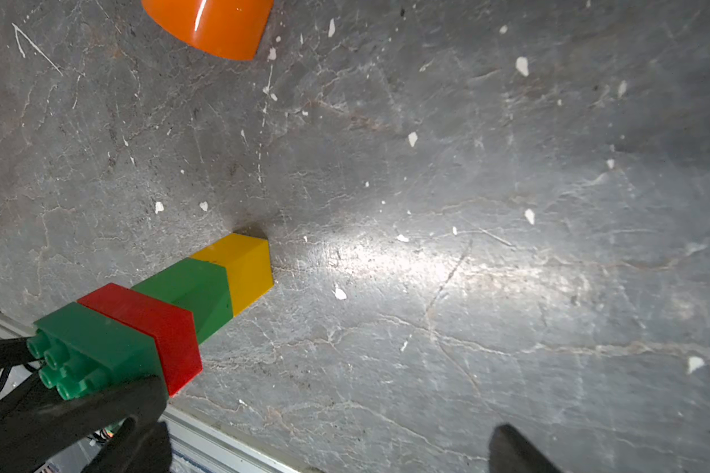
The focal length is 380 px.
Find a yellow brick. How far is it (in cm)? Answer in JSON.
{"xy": [241, 254], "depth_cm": 23.2}
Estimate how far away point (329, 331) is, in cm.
24.5
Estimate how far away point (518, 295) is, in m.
0.176
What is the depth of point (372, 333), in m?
0.227
